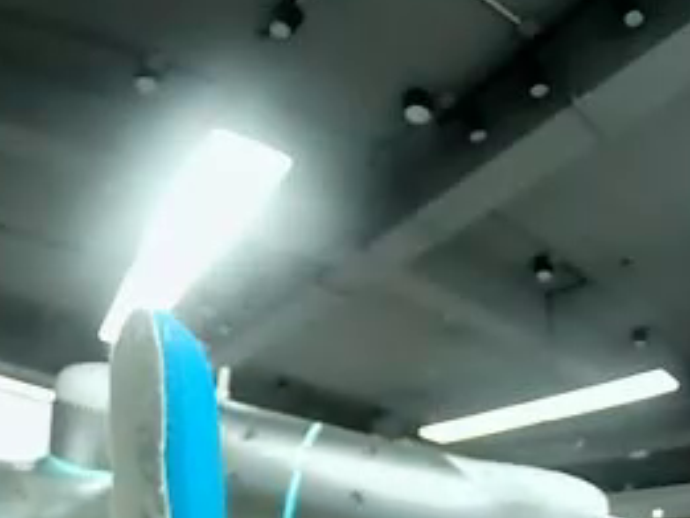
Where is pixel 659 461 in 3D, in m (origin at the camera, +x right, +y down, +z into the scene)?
(4.391, 2.315, 6.323)

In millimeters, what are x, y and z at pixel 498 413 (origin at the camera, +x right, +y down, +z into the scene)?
(1294, 1185, 4353)

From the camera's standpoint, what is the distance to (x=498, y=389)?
571.3 cm

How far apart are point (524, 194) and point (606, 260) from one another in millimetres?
993

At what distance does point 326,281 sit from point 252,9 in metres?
2.014

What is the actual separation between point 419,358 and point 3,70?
423.2 cm

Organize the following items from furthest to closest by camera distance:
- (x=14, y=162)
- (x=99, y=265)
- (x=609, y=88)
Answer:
(x=99, y=265) > (x=14, y=162) > (x=609, y=88)

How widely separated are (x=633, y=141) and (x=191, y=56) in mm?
2364

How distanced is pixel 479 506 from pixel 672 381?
3656 millimetres

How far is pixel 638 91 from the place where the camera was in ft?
6.540

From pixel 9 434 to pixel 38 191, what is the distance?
3.447 meters

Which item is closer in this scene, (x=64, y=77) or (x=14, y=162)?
(x=64, y=77)

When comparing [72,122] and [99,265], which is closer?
[72,122]

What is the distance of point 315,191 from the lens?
3564 mm

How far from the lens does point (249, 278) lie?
177.16 inches

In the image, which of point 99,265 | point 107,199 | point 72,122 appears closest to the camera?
point 72,122

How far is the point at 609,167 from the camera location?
119.15 inches

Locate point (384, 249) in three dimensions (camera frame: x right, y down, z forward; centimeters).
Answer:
(24.4, -6.0, 343.3)

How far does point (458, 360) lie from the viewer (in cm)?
522.4

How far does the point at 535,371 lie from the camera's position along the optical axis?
519.4cm

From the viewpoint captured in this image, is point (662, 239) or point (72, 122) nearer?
point (72, 122)

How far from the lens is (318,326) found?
498.5 cm

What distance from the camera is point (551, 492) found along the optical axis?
39.5cm
